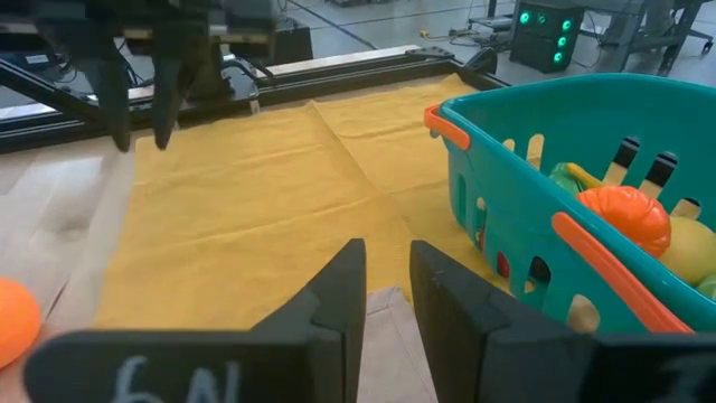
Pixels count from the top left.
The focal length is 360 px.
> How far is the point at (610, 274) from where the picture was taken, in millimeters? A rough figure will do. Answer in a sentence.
Relative to the camera, the point at (610, 274) sits at a depth of 128 mm.
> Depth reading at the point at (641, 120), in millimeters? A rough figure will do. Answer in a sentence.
The point at (641, 120) sits 256 mm from the camera.
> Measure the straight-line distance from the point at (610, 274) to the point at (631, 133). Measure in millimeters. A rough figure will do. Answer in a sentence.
Taking depth into account, the point at (610, 274) and the point at (631, 133) are 192 mm apart.
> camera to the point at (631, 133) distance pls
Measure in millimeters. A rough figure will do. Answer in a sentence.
The point at (631, 133) lies at roughly 265 mm from the camera.
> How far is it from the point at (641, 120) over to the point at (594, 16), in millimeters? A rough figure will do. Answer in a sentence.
Measured point to point, the point at (641, 120) and the point at (594, 16) are 3616 mm apart.
